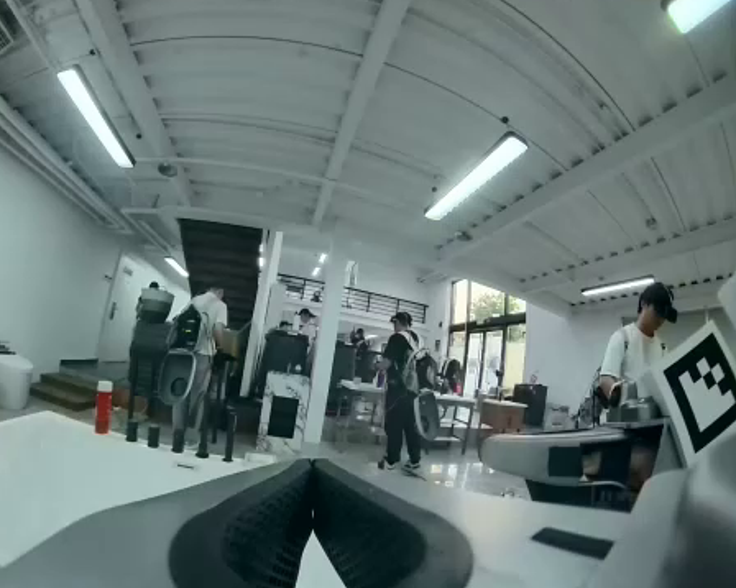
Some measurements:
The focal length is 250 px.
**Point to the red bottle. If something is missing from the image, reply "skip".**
(104,406)

